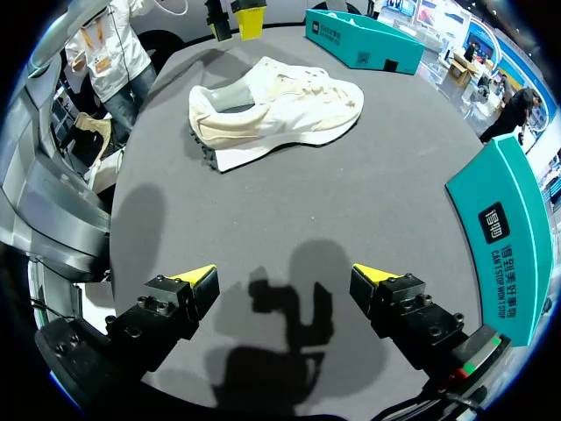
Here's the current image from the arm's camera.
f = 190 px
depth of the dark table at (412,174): 26 cm
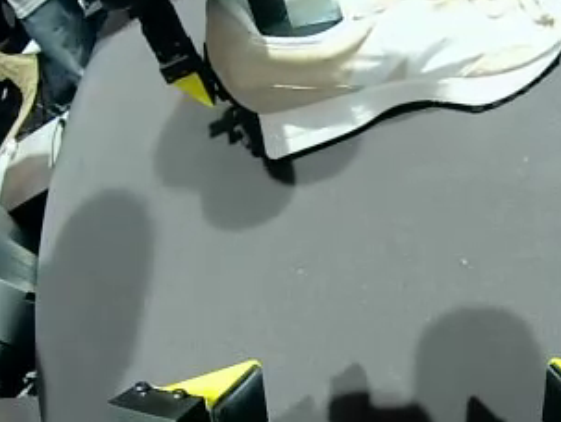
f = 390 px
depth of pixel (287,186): 27 cm
